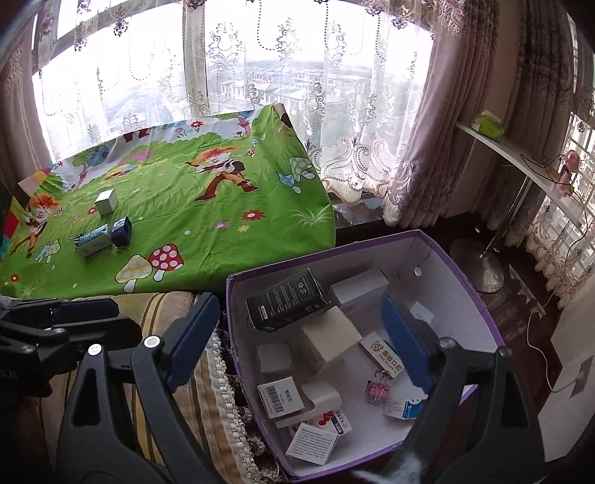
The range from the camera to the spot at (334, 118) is 0.849 m.
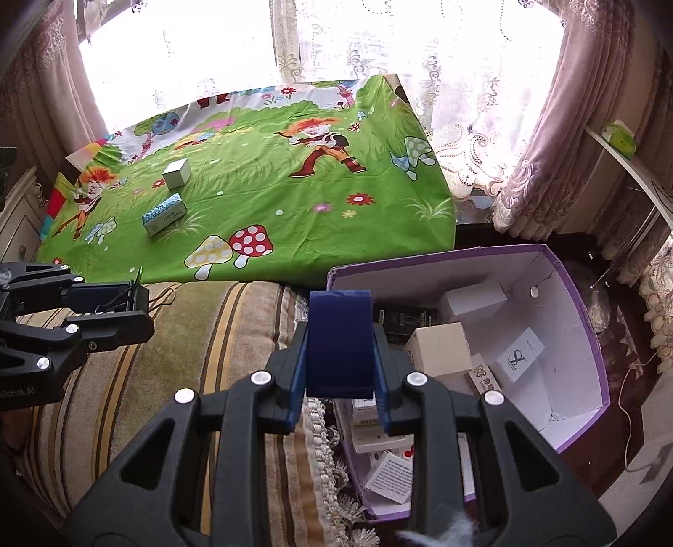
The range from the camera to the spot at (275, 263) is 0.270 m.
